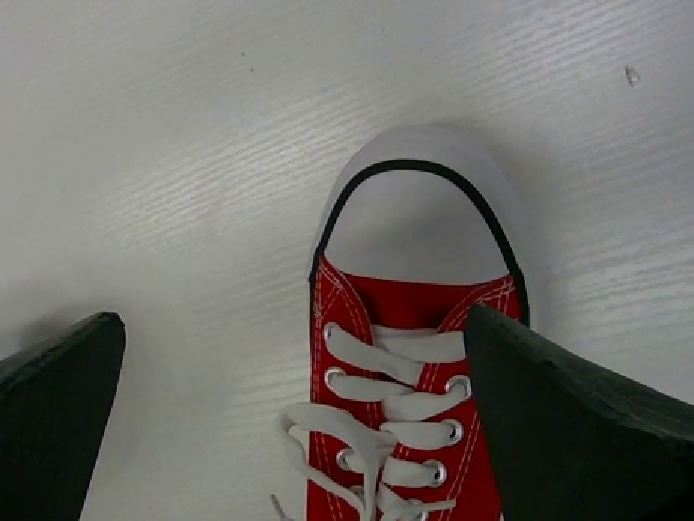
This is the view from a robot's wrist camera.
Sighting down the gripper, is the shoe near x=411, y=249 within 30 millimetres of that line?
no
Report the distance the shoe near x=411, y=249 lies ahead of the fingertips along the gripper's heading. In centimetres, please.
4.8 centimetres forward.
